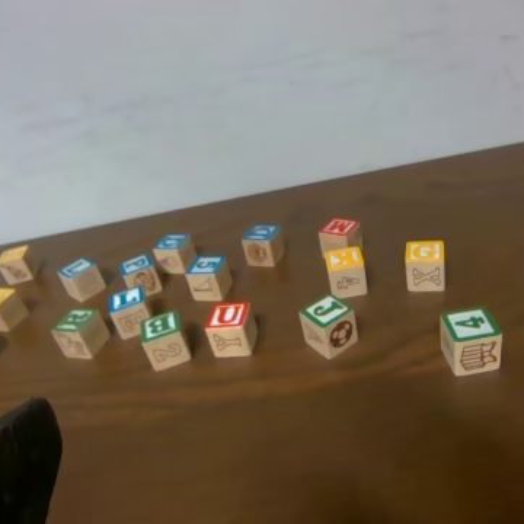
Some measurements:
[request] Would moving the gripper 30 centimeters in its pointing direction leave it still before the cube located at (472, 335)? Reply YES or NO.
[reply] NO
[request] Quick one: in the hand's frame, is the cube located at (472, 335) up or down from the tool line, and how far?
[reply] down by 0.095 meters
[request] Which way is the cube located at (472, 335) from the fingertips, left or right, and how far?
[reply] right by 0.116 meters
